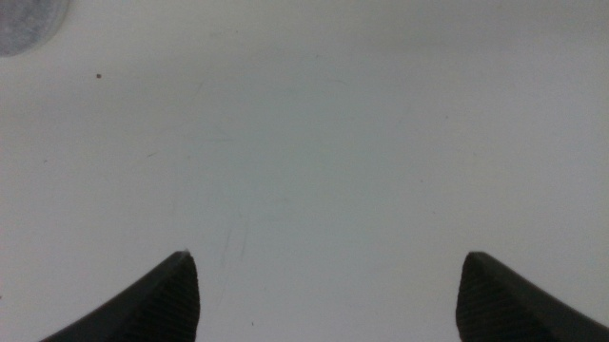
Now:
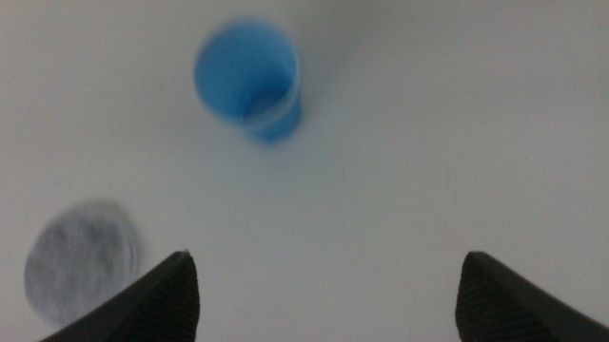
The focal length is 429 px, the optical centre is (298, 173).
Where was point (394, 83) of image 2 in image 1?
out of view
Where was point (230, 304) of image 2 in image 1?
[166, 23]
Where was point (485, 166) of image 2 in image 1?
out of view
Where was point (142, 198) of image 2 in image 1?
out of view
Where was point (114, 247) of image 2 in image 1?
out of view
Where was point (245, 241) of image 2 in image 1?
out of view
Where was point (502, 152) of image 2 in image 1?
out of view
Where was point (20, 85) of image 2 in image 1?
out of view
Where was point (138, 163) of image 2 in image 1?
out of view
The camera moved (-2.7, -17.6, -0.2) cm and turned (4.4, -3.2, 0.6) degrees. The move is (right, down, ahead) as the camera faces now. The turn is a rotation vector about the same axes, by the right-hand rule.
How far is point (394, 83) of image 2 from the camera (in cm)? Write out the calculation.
Match in image 1: out of view, so can't triangulate
Depth ≈ 33.9 cm
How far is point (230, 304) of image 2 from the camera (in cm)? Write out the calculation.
Match in image 1: (166, 23)
Lens distortion: small
Without the rotation = (166, 23) rotated by (-4.4, 3.2, -0.6) degrees = (193, 62)
Parallax in y = 62 - 304 = -242 px
Pixels from centre = 62 - 173 = -111 px
Depth = (focal length · move down - pixels from centre · move ahead) / parallax = (429 · (-17.6) - (-111) · (-0.2)) / (-242) = (-7550.4 - 22.2) / (-242) = -7572.6 / (-242) = 31.3 cm
